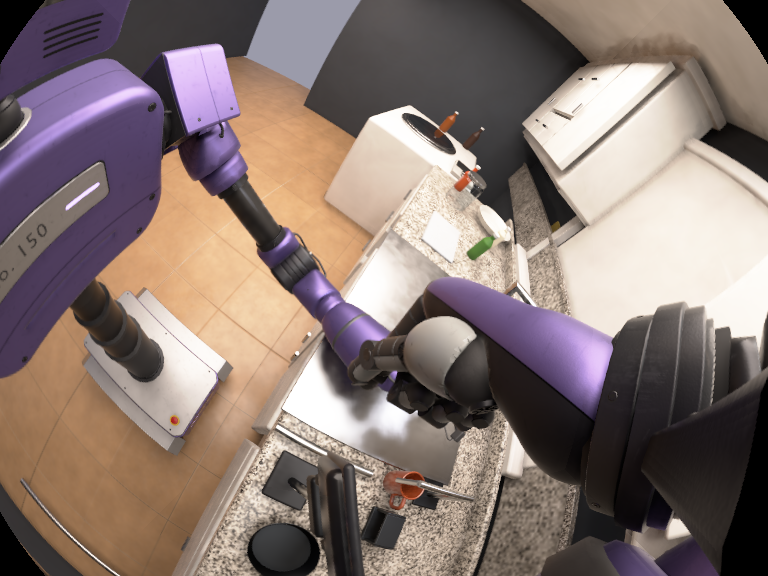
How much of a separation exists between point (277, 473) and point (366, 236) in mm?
2078

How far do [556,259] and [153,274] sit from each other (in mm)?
2388

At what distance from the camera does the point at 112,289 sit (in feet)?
3.31

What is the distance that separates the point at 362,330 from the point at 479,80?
3.07m

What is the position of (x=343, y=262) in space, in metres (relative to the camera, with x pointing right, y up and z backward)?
(-0.314, 0.198, -2.059)

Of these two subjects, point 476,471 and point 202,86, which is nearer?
point 202,86

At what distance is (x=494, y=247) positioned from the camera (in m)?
1.52

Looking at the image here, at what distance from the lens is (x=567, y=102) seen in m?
1.38

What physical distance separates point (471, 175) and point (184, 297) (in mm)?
1796

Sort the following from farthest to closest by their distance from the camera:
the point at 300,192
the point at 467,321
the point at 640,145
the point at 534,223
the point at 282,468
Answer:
the point at 300,192, the point at 534,223, the point at 640,145, the point at 282,468, the point at 467,321

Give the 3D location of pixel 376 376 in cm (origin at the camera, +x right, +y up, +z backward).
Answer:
(-0.8, -9.7, -28.4)

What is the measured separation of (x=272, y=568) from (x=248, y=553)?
0.270 ft

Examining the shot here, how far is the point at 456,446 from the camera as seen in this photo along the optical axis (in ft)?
2.35

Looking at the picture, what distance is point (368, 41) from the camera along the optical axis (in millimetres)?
2205

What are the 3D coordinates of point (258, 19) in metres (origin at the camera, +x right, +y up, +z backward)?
(-2.176, 4.656, -2.577)

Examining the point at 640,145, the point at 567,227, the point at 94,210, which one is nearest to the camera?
the point at 94,210

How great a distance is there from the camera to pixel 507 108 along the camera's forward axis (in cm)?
229.8

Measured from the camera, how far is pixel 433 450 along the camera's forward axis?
2.206ft

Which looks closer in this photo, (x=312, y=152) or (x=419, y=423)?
(x=419, y=423)

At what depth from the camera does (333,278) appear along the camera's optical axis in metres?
1.94

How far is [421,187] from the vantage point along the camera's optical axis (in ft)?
4.61

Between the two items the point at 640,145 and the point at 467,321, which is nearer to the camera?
the point at 467,321

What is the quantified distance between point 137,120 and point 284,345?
1.45m
